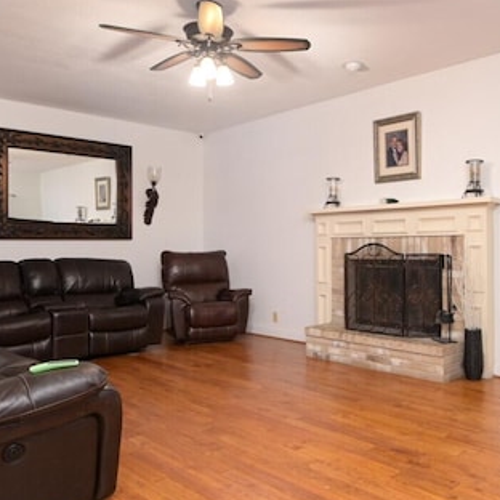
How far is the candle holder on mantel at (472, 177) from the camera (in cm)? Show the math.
Edge pixels: (474, 158), (474, 197)
Real size ~ 31.8 cm
Size in pixels = 197 - 158 = 39 px
Focal length ~ 500 px
Distance = focal length * real size / size in pixels = 500 * 31.8 / 39 = 407.7 cm
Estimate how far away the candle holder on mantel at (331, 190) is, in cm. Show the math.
Edge pixels: (333, 176), (332, 207)
Real size ~ 32.3 cm
Size in pixels = sqrt((333 - 332)**2 + (207 - 176)**2) = 31 px
Distance = focal length * real size / size in pixels = 500 * 32.3 / 31 = 521.0 cm
